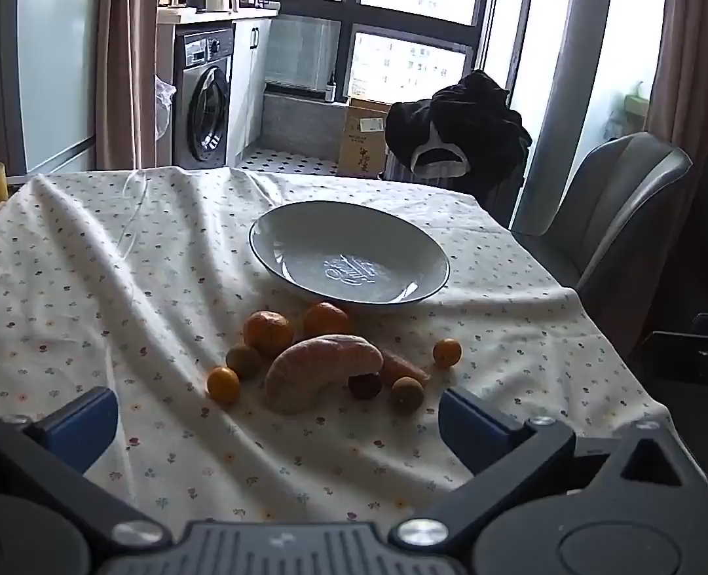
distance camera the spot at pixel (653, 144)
In camera coordinates, the spot at pixel (653, 144) has a depth of 115.4 centimetres.
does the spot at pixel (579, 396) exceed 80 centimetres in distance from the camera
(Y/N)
N
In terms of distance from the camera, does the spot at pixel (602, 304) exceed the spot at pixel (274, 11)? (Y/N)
N
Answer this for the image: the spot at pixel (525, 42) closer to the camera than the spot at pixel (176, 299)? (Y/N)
N
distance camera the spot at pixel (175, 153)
The spot at pixel (175, 153) sits 181.1 centimetres from the camera.
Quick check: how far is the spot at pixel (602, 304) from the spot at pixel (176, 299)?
The 3D distance between the spot at pixel (602, 304) and the spot at pixel (176, 299) comes to 112.8 centimetres.
